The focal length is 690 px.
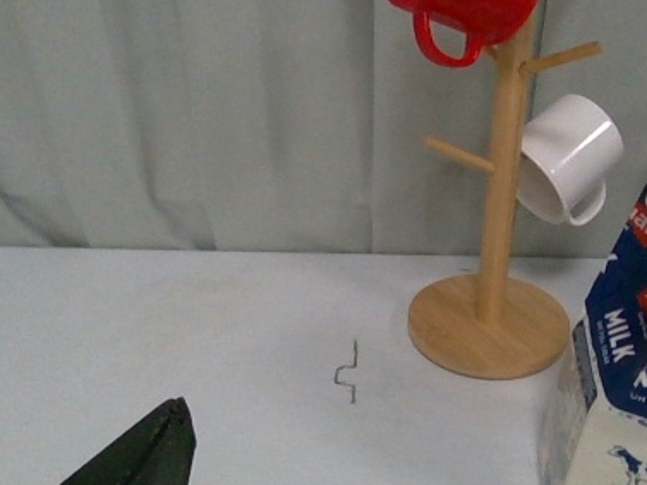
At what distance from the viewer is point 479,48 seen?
39.2 centimetres

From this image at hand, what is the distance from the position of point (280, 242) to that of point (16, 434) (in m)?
0.267

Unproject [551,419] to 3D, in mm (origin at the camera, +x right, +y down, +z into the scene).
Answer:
(141, 109, 407)

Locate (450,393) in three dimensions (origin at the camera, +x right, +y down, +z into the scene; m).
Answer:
(0.089, 0.106, 0.472)

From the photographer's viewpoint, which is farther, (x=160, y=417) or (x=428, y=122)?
(x=428, y=122)

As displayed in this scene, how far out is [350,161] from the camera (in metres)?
0.571

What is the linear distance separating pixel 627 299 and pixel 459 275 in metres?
0.244

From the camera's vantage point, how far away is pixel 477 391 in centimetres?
47.1

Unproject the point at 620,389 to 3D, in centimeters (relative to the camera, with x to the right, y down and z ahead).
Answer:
(13.5, 6.7, 29.7)

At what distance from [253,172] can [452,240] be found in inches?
7.39

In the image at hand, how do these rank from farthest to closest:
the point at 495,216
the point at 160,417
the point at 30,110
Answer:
the point at 30,110
the point at 495,216
the point at 160,417

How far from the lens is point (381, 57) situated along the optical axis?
0.503 m

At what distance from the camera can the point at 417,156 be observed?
0.554 m

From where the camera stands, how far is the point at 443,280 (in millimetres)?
572

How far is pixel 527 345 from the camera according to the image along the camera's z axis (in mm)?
494

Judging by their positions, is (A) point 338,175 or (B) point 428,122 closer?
(B) point 428,122

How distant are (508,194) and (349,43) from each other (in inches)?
6.52

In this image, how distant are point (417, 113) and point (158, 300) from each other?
26.4 cm

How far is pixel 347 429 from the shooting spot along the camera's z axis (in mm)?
447

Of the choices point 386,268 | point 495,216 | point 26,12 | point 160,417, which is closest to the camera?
point 160,417

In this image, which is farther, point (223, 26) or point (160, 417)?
point (223, 26)

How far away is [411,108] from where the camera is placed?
0.527 m

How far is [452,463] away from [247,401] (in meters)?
0.146
